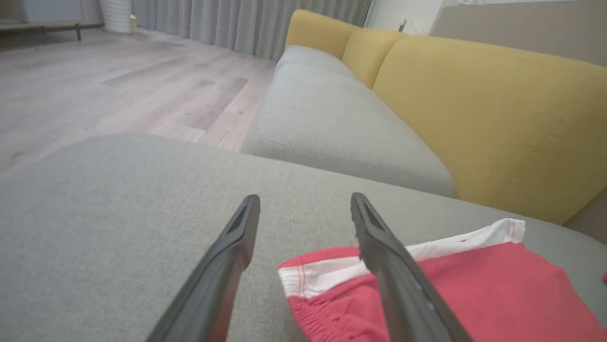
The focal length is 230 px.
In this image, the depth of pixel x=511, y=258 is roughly 25.3 centimetres.
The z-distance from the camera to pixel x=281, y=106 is 67.5 centimetres.
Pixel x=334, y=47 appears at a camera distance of 246.9 centimetres.
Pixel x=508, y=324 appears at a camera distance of 18.8 centimetres.
